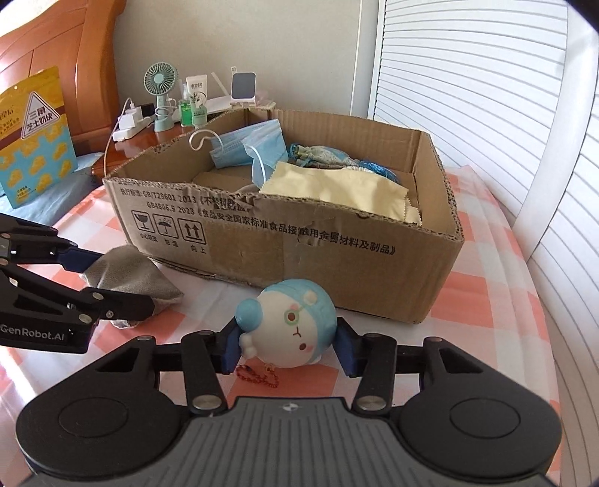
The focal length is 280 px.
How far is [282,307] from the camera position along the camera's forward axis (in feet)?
0.414

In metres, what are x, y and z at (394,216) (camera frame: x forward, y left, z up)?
(0.238, -0.089, 0.035)

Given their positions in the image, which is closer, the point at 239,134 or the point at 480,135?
the point at 239,134

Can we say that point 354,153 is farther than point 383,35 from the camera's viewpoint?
No

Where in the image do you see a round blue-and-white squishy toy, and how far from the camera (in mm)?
(288, 326), 123 mm

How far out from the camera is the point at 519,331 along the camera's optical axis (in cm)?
16.4

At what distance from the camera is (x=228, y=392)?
14.3 centimetres

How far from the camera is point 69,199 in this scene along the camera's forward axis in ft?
1.648

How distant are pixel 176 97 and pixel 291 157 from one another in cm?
65.9

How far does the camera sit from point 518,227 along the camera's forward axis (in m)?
0.281

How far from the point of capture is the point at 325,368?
0.517 feet

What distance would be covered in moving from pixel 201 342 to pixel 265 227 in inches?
3.19

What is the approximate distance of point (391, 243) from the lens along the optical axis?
0.139 meters

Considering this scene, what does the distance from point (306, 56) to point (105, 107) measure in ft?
2.188

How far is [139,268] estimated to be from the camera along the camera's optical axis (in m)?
0.172

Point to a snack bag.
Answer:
(34,139)

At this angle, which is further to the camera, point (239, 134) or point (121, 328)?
point (239, 134)

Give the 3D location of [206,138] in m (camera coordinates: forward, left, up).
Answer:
(0.286, 0.098, 0.132)

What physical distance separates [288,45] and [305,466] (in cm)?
101.7
